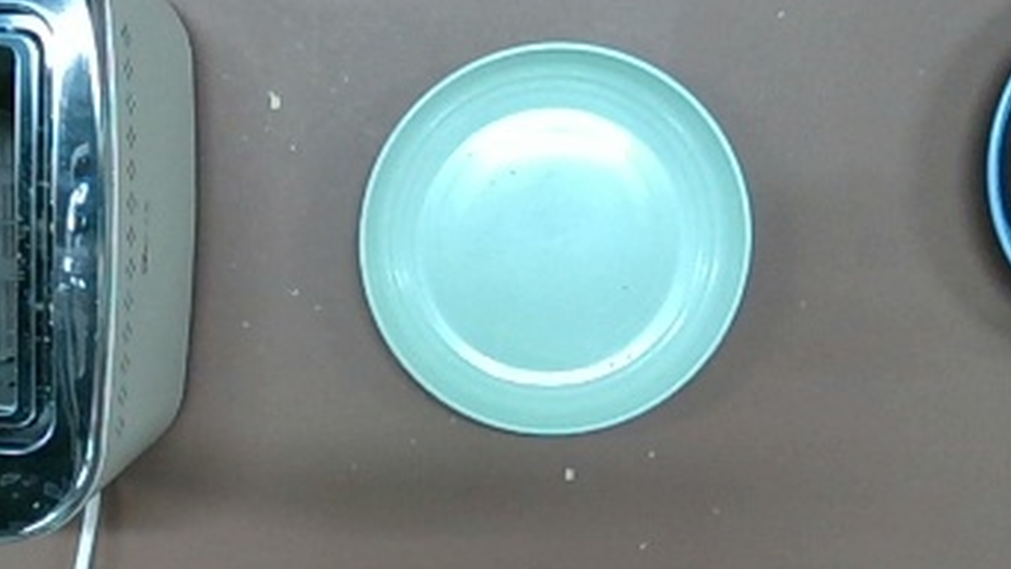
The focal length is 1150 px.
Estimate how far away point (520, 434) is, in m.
0.623
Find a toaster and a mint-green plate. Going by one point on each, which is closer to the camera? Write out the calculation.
Toaster: at (28, 66), depth ≈ 41.9 cm
Mint-green plate: at (558, 204), depth ≈ 59.5 cm
Depths: 41.9 < 59.5
Answer: toaster
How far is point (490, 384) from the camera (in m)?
0.606
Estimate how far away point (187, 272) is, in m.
0.585
